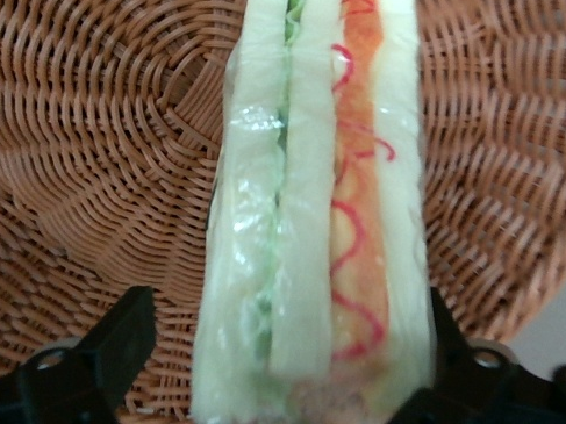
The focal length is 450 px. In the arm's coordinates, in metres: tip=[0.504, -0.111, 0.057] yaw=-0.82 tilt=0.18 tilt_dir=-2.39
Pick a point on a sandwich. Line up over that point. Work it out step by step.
Sandwich: pixel (319, 181)
Spot straight below the gripper: (293, 234)
Error right in the picture ≈ 0.013 m
Error up in the picture ≈ 0.061 m
Picture right, in the arm's axes = (cos(yaw), sin(yaw)) = (cos(-0.82), sin(-0.82)) = (0.682, -0.731)
Picture up, in the arm's axes = (-sin(yaw), cos(yaw)) = (0.731, 0.682)
Move = error right · picture right + error up · picture up = 0.013 · (0.682, -0.731) + 0.061 · (0.731, 0.682) = (0.053, 0.032) m
Target = tip + move = (0.504, -0.111) + (0.053, 0.032) = (0.557, -0.079) m
Length of the move = √(0.053² + 0.032²) = 0.062 m
Lined up already (within 0.02 m)? 0.062 ≥ 0.02, so no
